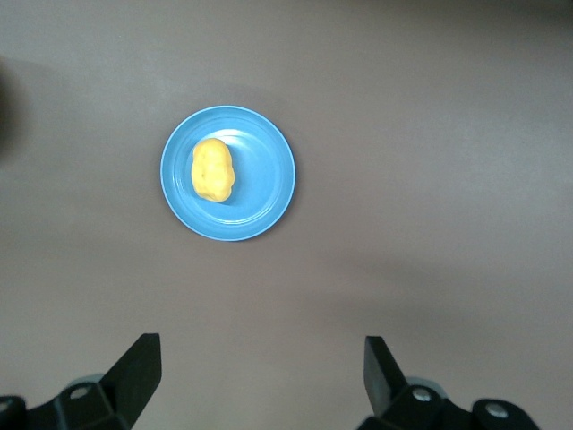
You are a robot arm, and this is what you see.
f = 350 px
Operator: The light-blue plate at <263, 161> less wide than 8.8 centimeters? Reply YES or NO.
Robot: NO
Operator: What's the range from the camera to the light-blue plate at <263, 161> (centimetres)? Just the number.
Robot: 52.3
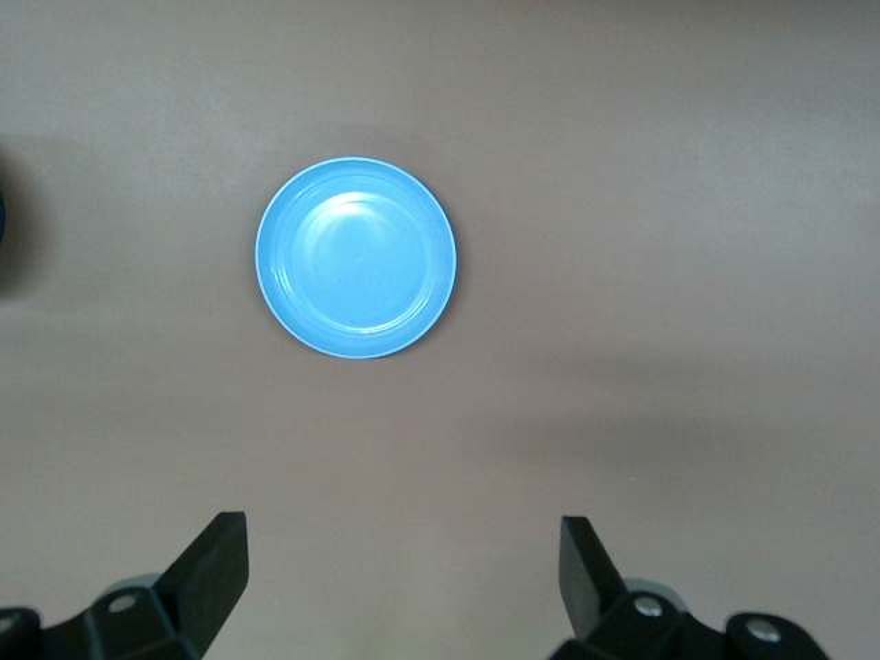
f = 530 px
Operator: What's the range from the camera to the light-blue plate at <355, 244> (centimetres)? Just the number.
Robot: 53.9
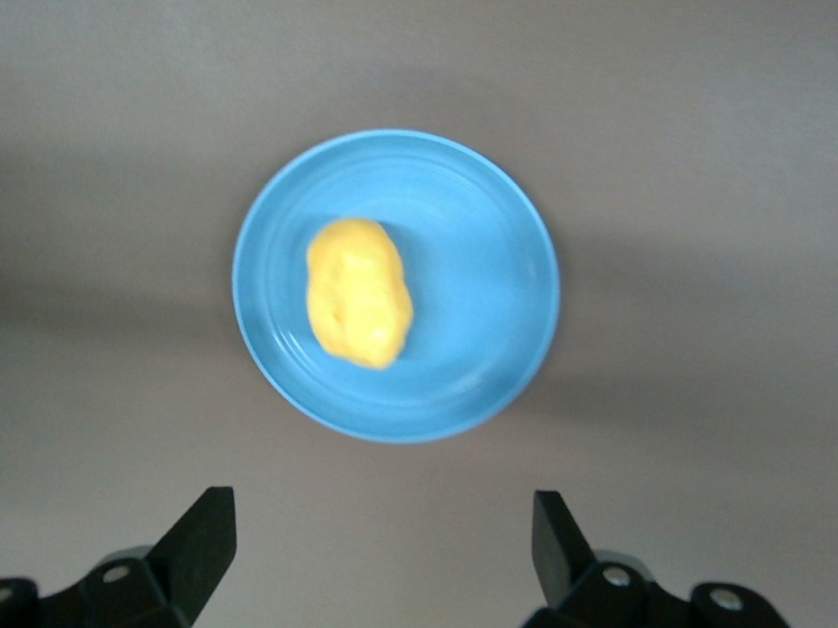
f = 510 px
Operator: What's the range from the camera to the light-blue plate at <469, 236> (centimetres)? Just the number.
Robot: 31.2
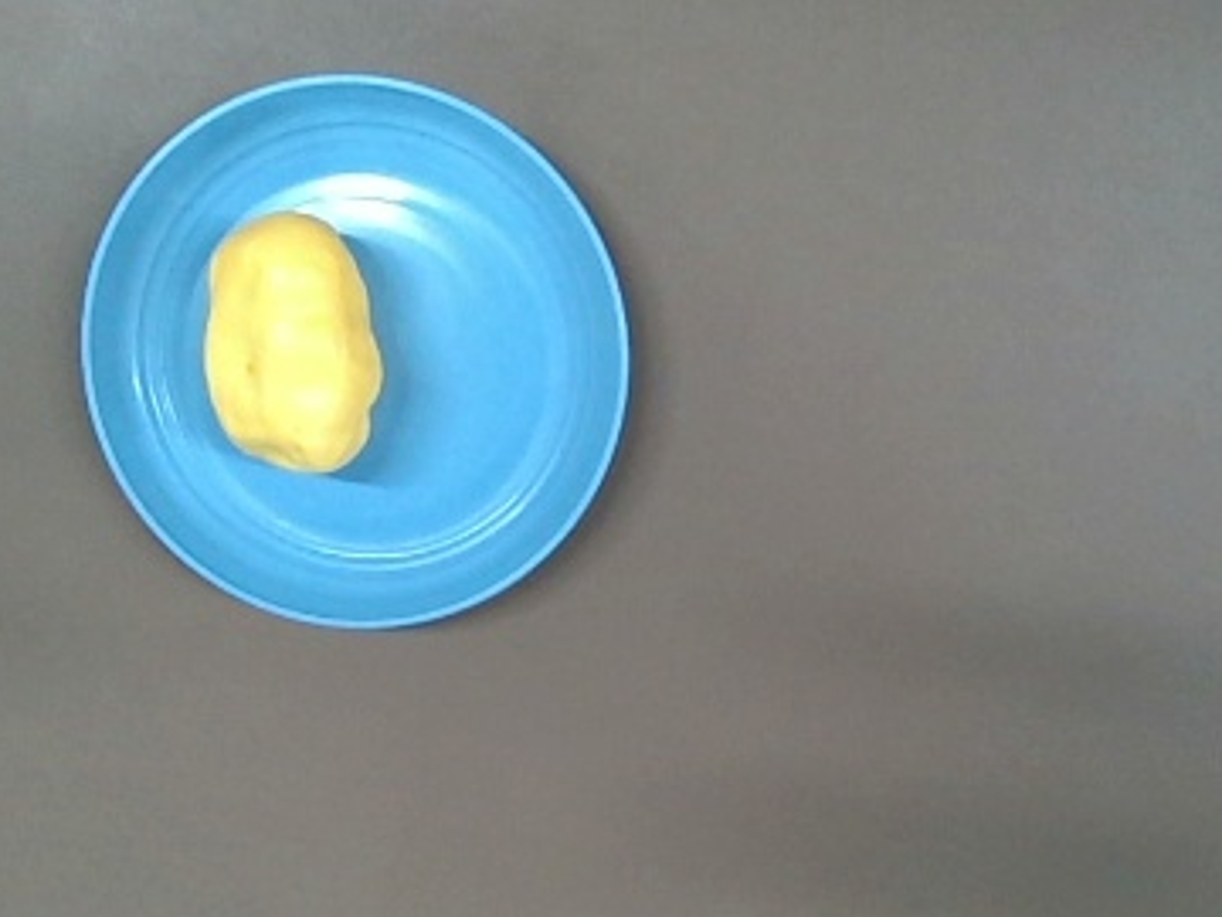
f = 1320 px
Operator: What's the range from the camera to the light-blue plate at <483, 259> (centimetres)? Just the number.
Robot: 48.2
